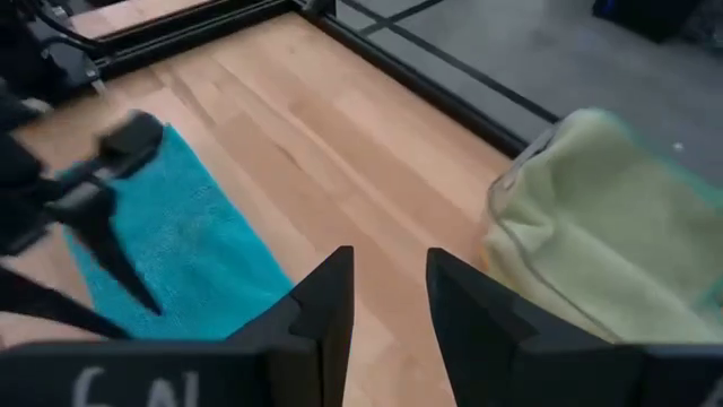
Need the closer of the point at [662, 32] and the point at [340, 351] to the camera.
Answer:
the point at [340, 351]
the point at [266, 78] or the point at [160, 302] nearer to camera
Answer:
the point at [160, 302]
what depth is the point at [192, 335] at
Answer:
292 millimeters
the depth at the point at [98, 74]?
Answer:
460 millimeters
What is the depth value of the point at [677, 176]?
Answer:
285 millimeters
